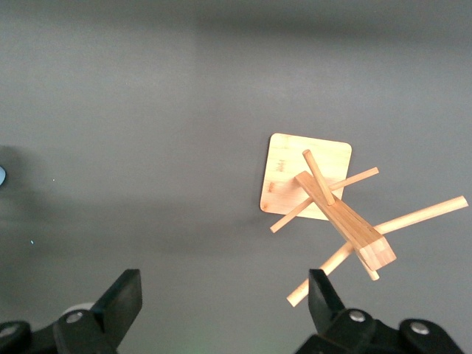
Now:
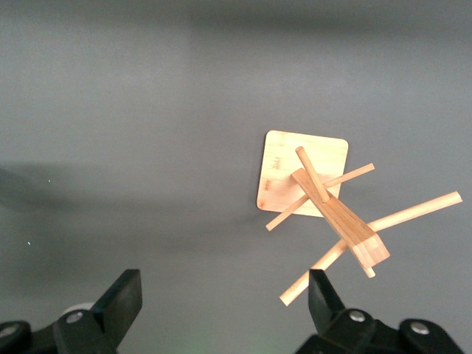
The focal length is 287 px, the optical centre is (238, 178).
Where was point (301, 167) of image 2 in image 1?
[305, 169]
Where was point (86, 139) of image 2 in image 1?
[91, 139]
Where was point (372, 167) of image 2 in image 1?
[376, 171]
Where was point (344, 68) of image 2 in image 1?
[349, 72]
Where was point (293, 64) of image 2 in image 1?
[299, 68]
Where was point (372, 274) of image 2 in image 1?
[377, 277]
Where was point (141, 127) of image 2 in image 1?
[146, 128]
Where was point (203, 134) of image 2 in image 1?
[208, 136]
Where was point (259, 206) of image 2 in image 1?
[262, 208]
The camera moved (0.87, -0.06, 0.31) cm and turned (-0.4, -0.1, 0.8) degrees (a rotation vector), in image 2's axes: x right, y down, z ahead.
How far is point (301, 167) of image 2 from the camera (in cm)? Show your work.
In image 1: (305, 169)
Lens distortion: small
Corrected for the turn = (305, 169) rotated by (0.4, 0.1, -0.8) degrees = (305, 166)
Shift in x = 305 - 301 = 4 px, too small to triangulate
Depth ≈ 56.2 cm
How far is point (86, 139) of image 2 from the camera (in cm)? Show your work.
In image 1: (91, 139)
Lens distortion: small
Corrected for the turn = (91, 139) rotated by (0.4, 0.1, -0.8) degrees = (91, 139)
Shift in x = 91 - 86 = 5 px, too small to triangulate
Depth ≈ 56.7 cm
